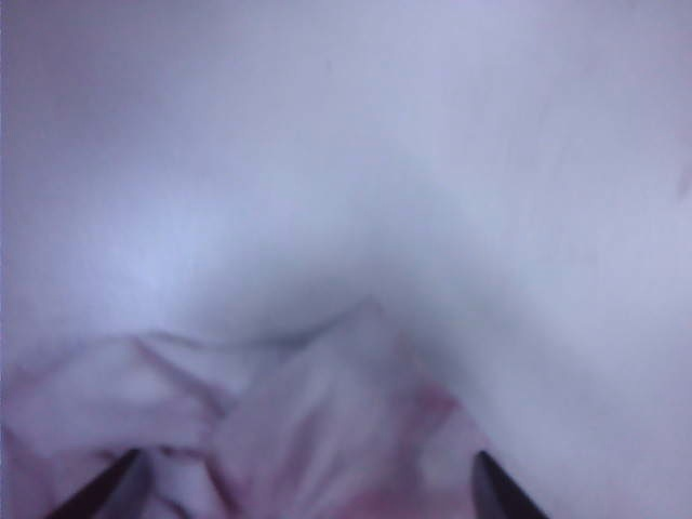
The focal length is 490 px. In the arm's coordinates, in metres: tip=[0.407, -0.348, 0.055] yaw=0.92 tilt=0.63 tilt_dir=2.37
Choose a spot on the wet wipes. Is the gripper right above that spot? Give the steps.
Wet wipes: at (292, 427)
Going straight down, the gripper lands at: (307, 433)
Offset right in the picture ≈ -0.003 m
Offset up in the picture ≈ 0.001 m
Picture right, in the arm's axes = (cos(yaw), sin(yaw)) = (cos(0.92), sin(0.92)) = (0.606, 0.796)
Picture up, in the arm's axes = (-sin(yaw), cos(yaw)) = (-0.796, 0.606)
Move = offset right × picture right + offset up × picture up = -0.003 × (0.606, 0.796) + 0.001 × (-0.796, 0.606) = (-0.003, -0.002) m
New position = tip + move = (0.407, -0.348) + (-0.003, -0.002) = (0.404, -0.350) m
Distance to move = √((-0.003)² + (-0.002)²) = 0.004 m
Lined up (within 0.02 m)? 0.004 < 0.02, so yes
